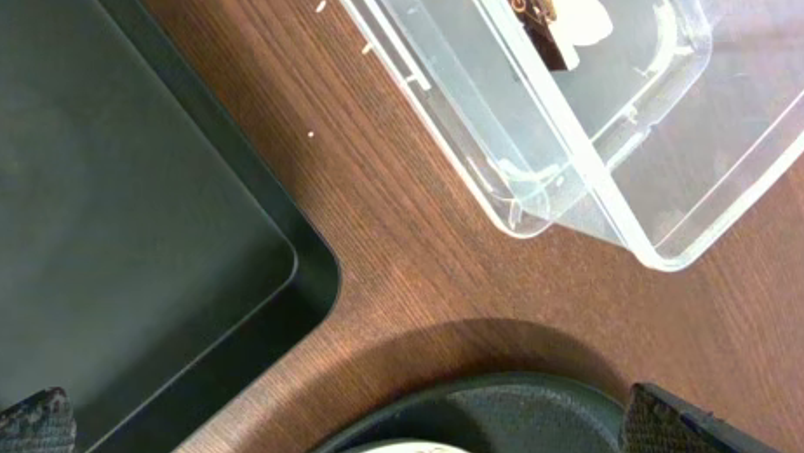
Which way must you shift to be aligned with the shallow black tray at (56, 239): left or right? Answer: left
How much more must the gripper move forward for its fingers to be level with the shallow black tray at (56, 239)? Answer: 0.148 metres
